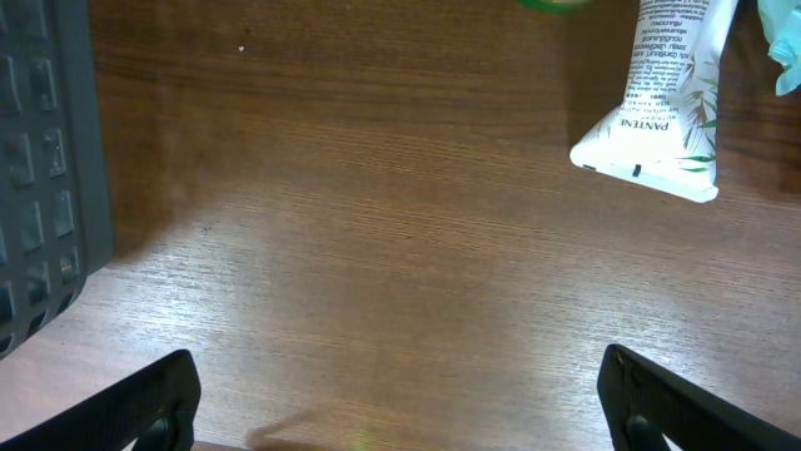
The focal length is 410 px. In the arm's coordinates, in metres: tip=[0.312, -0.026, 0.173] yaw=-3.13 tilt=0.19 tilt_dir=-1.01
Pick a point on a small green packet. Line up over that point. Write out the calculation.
Small green packet: pixel (780, 24)
Where the gripper would land: (428, 197)
Error right in the picture ≈ 0.161 m
Error up in the picture ≈ 0.098 m
Picture right, in the arm's axes = (cos(yaw), sin(yaw)) = (cos(-3.13), sin(-3.13)) = (-1.000, -0.012)
Picture up, in the arm's axes = (-sin(yaw), cos(yaw)) = (0.012, -1.000)
Move = error right × picture right + error up × picture up = 0.161 × (-1.000, -0.012) + 0.098 × (0.012, -1.000) = (-0.160, -0.100) m
Target = tip + move = (0.312, -0.026) + (-0.160, -0.100) = (0.152, -0.126) m
Distance to move = √((-0.160)² + (-0.100)²) = 0.189 m
Lined up before moving (within 0.02 m)? 0.189 ≥ 0.02, so no
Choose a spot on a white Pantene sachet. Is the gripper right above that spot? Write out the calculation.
White Pantene sachet: pixel (648, 144)
Where the gripper would land: (428, 197)
Error right in the picture ≈ 0.112 m
Error up in the picture ≈ 0.043 m
Picture right, in the arm's axes = (cos(yaw), sin(yaw)) = (cos(-3.13), sin(-3.13)) = (-1.000, -0.012)
Picture up, in the arm's axes = (-sin(yaw), cos(yaw)) = (0.012, -1.000)
Move = error right × picture right + error up × picture up = 0.112 × (-1.000, -0.012) + 0.043 × (0.012, -1.000) = (-0.111, -0.044) m
Target = tip + move = (0.312, -0.026) + (-0.111, -0.044) = (0.201, -0.070) m
Distance to move = √((-0.111)² + (-0.044)²) = 0.119 m
Lined up (within 0.02 m)? 0.119 ≥ 0.02, so no
